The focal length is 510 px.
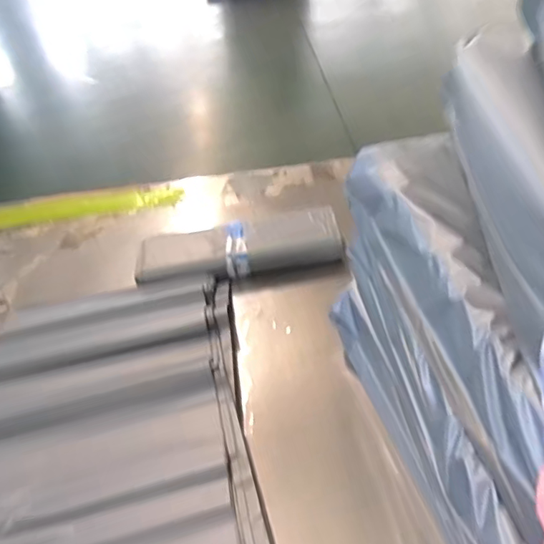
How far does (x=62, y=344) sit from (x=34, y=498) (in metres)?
0.186

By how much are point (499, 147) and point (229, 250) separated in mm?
571

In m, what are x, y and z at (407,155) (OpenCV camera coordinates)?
(0.151, -0.129, 0.572)

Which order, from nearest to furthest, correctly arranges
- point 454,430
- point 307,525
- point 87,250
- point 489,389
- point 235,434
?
1. point 489,389
2. point 454,430
3. point 307,525
4. point 235,434
5. point 87,250

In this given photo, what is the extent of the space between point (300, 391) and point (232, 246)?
0.294m

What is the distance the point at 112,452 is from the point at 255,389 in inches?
8.59

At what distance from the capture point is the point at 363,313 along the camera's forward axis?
0.703 metres

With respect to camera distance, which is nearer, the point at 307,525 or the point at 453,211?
the point at 453,211

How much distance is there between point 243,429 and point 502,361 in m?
0.421

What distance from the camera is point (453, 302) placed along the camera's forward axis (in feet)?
1.380

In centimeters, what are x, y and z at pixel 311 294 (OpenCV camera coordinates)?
(7.0, 4.0, 91.1)

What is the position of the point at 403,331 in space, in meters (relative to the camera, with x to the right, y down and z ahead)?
(0.141, 0.064, 0.551)

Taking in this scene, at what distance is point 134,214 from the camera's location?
1.119 m

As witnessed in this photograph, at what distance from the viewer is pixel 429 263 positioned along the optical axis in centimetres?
45.7

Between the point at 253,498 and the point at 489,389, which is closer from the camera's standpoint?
the point at 489,389

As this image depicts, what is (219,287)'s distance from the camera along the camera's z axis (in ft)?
2.976

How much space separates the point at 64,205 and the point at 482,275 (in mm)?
973

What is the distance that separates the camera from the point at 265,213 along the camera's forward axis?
3.573 ft

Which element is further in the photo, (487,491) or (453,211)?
(453,211)

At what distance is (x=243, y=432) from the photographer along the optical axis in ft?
2.253

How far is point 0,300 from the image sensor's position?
3.115ft

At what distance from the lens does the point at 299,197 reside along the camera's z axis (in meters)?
1.141

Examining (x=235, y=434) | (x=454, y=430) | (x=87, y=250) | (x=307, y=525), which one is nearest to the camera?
(x=454, y=430)
